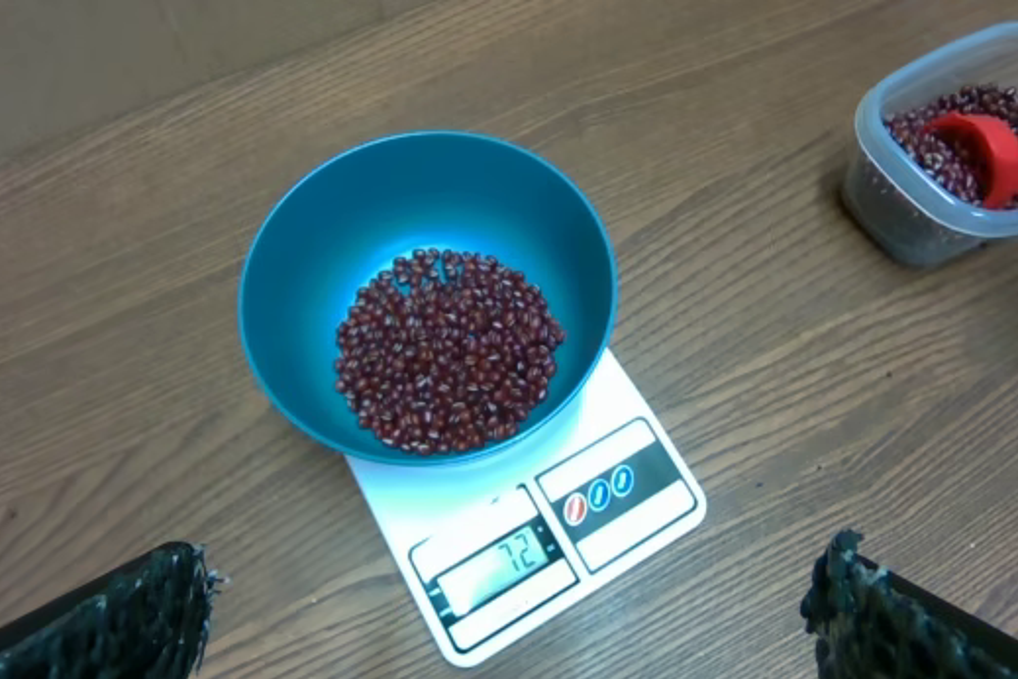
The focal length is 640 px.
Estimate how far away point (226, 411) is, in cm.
36.6
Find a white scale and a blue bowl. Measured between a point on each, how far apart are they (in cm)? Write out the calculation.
White scale: at (522, 526), depth ≈ 32.0 cm
Blue bowl: at (426, 189), depth ≈ 33.8 cm
Difference in the image plane ≈ 18.1 cm
Depth difference = 33.8 - 32.0 = 1.8 cm
Total distance = √(difference in the image plane² + depth difference²) = √(18.1² + 1.8²) = 18.2 cm
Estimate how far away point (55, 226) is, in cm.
42.0
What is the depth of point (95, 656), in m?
0.07
